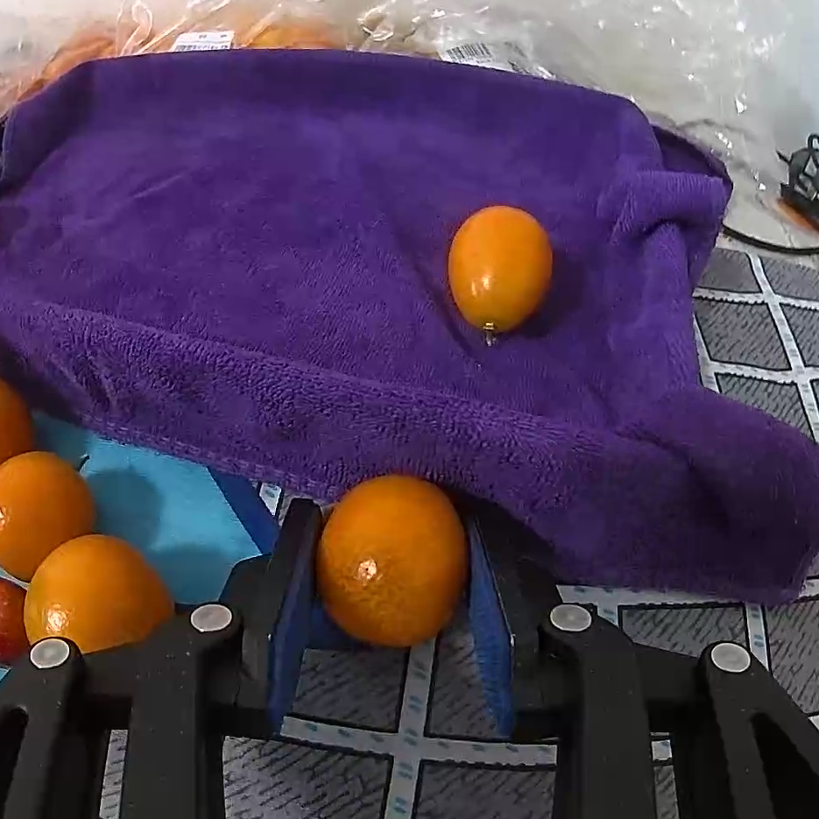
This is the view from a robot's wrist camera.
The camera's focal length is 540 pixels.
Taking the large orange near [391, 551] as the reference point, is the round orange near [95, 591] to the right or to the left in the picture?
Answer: Left
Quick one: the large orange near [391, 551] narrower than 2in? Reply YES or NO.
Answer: YES
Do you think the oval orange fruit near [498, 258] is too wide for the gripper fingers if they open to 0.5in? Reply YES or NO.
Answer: YES
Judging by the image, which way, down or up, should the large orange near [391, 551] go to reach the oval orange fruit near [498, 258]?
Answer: Up
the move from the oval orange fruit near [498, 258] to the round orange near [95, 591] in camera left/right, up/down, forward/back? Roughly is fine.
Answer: 4in to the left, 3in down, 2in back
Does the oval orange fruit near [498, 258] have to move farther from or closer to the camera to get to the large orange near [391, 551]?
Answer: Closer
